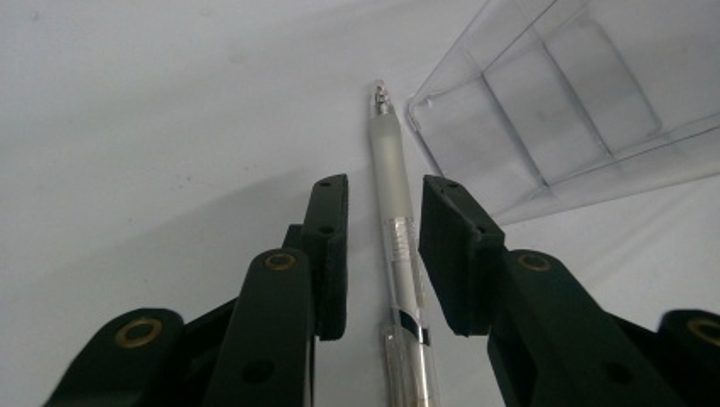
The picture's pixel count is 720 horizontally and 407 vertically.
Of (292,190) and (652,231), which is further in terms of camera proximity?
(652,231)

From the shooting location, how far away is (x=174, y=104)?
0.127m

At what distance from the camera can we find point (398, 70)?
0.152 m

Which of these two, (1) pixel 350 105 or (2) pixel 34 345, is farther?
(1) pixel 350 105

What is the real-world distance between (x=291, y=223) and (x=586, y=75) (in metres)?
0.159

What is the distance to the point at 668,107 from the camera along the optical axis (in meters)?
0.189

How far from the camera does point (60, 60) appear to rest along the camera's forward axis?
0.396 feet

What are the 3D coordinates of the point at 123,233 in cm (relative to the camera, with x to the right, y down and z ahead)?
(-7.4, 0.9, 11.4)

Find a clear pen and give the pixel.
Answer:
(393, 212)

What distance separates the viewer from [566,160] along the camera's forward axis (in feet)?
0.537

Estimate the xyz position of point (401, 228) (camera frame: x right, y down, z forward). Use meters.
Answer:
(0.014, 0.008, 0.127)

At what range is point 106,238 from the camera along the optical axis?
113 mm

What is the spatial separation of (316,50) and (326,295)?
0.340 feet

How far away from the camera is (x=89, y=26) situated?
125 millimetres

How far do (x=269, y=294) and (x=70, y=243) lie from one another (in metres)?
0.086

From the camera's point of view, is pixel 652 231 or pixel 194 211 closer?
pixel 194 211

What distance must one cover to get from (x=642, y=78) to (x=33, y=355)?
10.76 inches

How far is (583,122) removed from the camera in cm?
17.1
